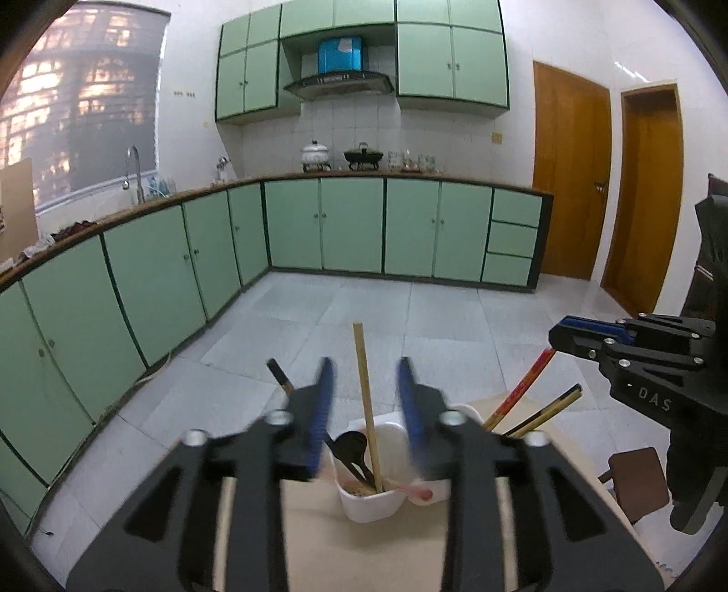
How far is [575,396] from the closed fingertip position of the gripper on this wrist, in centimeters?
16.3

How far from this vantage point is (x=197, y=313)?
137.1cm

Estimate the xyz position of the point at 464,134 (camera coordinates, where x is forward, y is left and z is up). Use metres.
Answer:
(1.935, -0.818, 1.371)

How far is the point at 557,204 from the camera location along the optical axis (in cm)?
200.3

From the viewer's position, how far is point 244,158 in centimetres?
236.5

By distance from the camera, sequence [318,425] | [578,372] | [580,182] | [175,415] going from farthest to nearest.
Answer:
1. [580,182]
2. [578,372]
3. [175,415]
4. [318,425]

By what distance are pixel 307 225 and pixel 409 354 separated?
4.113 feet

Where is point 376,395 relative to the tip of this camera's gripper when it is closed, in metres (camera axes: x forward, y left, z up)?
(0.957, -0.042, -0.356)

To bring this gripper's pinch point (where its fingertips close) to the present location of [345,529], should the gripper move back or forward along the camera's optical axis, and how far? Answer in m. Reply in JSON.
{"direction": "forward", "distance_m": 0.105}

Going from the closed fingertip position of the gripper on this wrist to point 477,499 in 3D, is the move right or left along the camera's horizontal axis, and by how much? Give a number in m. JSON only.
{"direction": "right", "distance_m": 0.027}

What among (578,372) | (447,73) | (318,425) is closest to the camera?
(318,425)

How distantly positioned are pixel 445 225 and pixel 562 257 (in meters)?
1.423

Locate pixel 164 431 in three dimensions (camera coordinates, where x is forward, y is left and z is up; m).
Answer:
(0.804, 0.803, -0.527)

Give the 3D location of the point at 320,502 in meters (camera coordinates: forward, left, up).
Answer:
(0.267, 0.055, -0.244)

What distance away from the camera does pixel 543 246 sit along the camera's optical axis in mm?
1698

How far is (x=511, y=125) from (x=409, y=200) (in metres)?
1.227

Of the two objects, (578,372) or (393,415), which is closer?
(393,415)

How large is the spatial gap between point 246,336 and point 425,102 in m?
1.984

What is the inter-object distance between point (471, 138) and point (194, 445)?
2.509 m

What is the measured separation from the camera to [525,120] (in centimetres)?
173.4

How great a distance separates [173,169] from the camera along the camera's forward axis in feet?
5.013

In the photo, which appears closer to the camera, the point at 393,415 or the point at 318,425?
the point at 318,425

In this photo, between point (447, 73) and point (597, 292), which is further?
point (597, 292)

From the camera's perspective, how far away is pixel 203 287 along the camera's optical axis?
140.4cm

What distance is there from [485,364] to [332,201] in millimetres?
1449

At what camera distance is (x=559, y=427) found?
0.848 m

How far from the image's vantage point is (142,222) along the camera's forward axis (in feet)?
3.024
